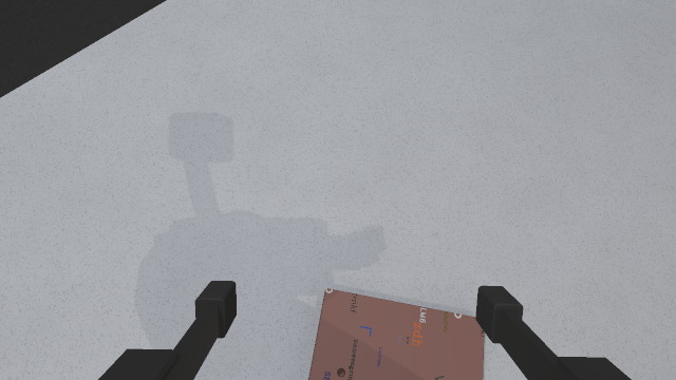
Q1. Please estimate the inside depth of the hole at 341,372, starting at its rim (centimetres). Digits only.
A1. 0.5

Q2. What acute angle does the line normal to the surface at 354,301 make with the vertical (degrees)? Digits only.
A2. 0

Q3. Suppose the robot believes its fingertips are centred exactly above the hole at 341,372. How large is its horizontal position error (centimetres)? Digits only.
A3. 3.6

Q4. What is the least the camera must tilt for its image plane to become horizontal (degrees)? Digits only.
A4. 22

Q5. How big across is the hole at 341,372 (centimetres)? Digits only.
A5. 0.5

